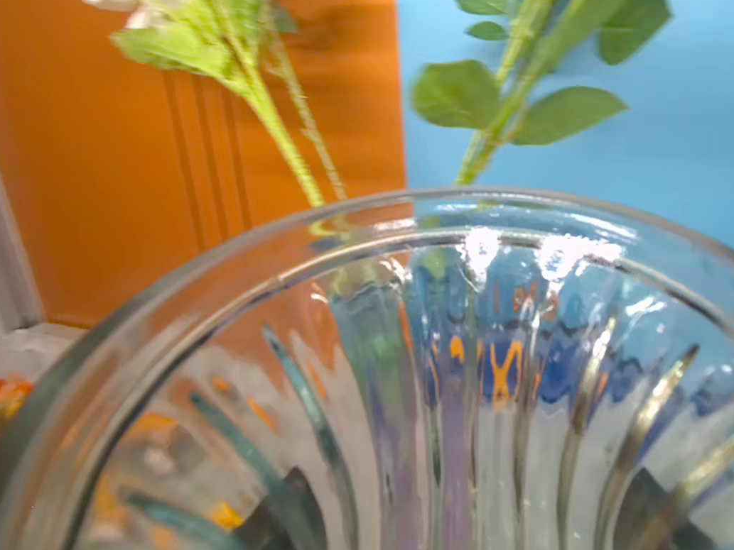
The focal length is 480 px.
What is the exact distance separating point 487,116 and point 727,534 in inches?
6.15

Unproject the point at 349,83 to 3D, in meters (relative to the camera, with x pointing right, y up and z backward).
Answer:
(-0.015, 0.177, -0.470)

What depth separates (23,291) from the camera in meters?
0.819

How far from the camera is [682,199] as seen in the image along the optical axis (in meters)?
0.366

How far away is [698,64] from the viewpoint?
0.323m

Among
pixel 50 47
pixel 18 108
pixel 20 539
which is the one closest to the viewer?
pixel 20 539

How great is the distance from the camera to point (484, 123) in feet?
0.614

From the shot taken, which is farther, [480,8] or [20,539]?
[480,8]

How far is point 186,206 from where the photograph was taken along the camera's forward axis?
627 mm

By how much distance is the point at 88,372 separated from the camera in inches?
3.11

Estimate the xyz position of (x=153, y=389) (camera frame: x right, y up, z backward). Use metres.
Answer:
(-0.030, -0.016, -0.082)

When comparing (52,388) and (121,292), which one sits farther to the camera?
(121,292)

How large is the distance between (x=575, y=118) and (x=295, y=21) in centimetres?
36.3

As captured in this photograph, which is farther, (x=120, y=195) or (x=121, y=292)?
(x=121, y=292)

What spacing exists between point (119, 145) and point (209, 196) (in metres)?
0.129

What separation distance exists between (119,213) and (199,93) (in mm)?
211

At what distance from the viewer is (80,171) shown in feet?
2.244

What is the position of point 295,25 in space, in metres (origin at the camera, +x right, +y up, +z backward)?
(-0.066, 0.229, -0.471)

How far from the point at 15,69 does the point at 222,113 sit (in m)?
0.295

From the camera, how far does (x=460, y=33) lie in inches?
15.80

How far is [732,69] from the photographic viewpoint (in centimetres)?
31.3

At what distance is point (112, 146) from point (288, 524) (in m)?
0.648

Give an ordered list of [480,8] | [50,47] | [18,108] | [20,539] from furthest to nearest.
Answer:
[18,108] > [50,47] > [480,8] > [20,539]
